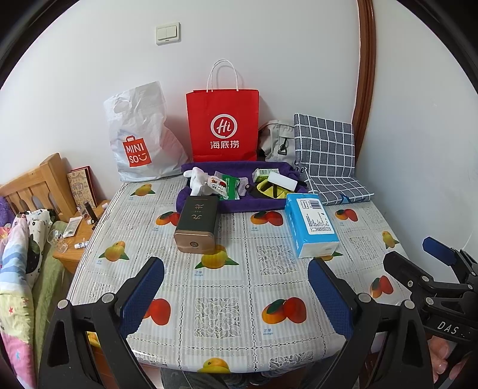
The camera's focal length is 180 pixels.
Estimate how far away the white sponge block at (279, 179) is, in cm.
48.6
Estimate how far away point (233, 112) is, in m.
0.52
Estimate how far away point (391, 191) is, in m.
0.54
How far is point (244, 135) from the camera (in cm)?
57.8
